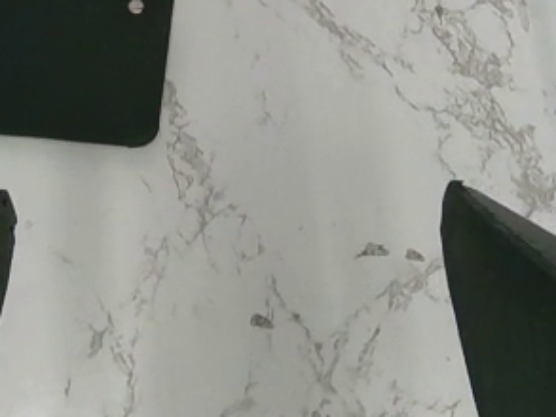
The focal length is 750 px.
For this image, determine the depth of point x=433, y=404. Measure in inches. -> 13.6
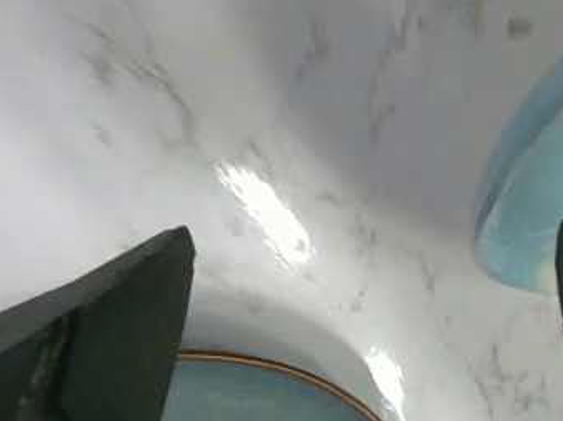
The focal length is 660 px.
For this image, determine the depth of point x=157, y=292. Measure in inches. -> 5.2
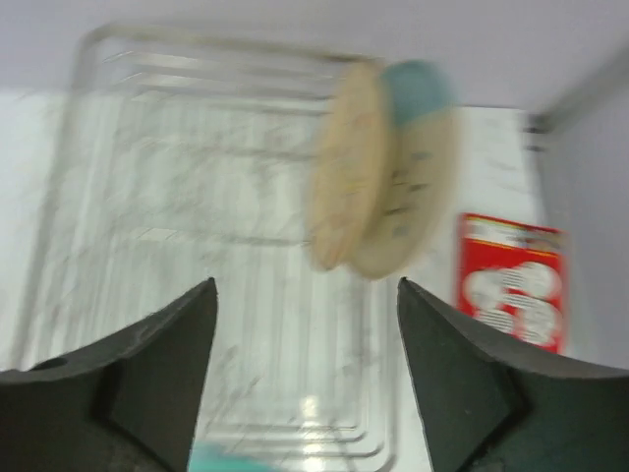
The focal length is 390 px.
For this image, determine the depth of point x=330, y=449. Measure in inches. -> 16.1
